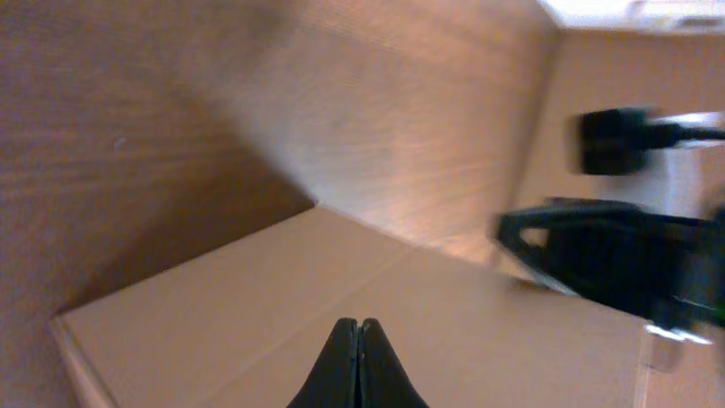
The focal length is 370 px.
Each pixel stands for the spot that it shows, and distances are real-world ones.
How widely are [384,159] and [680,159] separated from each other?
232mm

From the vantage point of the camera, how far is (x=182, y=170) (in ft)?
0.703

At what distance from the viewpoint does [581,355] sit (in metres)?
0.159

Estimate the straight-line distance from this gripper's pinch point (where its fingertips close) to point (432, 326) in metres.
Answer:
0.089

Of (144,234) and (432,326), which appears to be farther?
(144,234)

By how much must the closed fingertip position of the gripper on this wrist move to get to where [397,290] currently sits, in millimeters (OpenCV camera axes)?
(19, 14, 111)

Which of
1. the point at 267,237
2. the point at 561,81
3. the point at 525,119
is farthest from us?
the point at 561,81

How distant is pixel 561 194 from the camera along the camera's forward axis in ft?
2.887

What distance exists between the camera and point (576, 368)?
15.1 cm

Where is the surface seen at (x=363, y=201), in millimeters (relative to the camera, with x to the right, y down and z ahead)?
(-1, -4, 369)

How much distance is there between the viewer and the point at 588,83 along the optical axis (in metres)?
0.812

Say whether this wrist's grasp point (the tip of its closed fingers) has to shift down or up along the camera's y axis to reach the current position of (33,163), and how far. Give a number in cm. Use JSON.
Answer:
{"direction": "up", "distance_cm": 5.2}

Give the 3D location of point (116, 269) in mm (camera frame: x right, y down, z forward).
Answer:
(-137, 35, 201)

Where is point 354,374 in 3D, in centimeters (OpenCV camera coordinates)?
(-0.2, 3.2, 7.0)

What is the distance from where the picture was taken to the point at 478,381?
0.142 metres

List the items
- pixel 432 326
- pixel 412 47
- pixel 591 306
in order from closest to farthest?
1. pixel 432 326
2. pixel 591 306
3. pixel 412 47

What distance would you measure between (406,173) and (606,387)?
0.301 meters

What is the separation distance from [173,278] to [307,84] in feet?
0.516

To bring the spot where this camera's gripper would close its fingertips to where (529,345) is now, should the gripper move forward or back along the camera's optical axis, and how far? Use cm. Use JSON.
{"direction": "forward", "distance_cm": 6.8}

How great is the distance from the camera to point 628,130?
0.759 ft

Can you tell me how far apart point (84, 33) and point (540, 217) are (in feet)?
0.795

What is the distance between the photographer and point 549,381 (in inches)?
5.65

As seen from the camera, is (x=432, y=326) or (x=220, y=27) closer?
(x=432, y=326)

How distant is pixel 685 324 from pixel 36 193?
0.327m

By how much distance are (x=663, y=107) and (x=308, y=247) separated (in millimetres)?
845

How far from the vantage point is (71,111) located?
165mm
